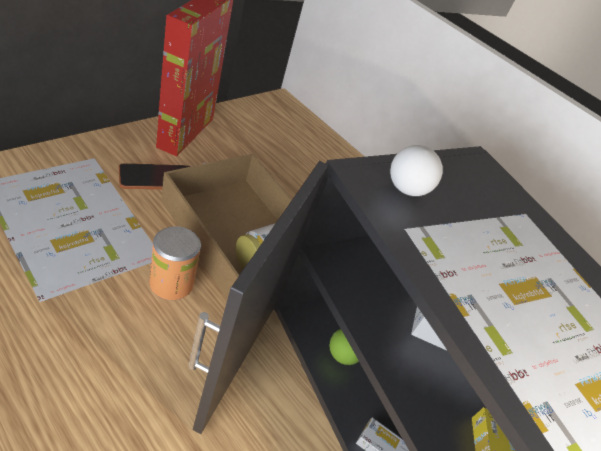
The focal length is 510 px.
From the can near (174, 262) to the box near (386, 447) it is 42 centimetres.
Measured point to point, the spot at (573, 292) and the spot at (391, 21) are 74 centimetres apart.
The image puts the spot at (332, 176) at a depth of 68 centimetres.
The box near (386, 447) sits 74 centimetres from the camera.
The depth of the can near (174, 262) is 79 centimetres.
